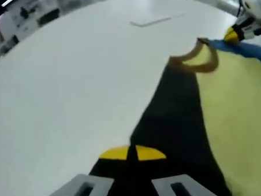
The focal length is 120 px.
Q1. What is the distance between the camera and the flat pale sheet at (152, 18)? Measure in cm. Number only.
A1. 33.8

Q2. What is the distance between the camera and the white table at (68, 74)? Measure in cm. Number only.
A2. 21.0

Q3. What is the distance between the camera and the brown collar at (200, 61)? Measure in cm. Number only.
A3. 19.3

